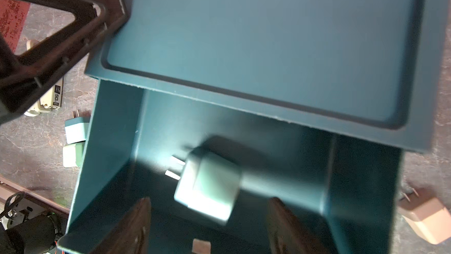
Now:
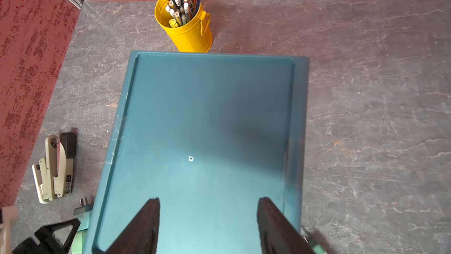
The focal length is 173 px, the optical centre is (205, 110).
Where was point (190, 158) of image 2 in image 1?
out of view
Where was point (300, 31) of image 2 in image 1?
out of view
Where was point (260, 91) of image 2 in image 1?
out of view
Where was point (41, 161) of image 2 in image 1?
hidden
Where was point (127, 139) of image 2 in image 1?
out of view
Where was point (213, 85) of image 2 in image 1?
out of view
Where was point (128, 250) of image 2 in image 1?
on the gripper
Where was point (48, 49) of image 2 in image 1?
out of view
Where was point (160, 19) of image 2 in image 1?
out of view
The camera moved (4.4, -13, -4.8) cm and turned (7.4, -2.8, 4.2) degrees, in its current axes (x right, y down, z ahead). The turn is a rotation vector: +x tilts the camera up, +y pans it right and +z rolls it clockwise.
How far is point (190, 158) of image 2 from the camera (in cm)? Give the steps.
In image 1: out of view, so can't triangulate
Estimated depth ≈ 15.9 cm
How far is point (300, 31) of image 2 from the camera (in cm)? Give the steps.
In image 1: out of view, so can't triangulate
Estimated depth ≈ 38.2 cm
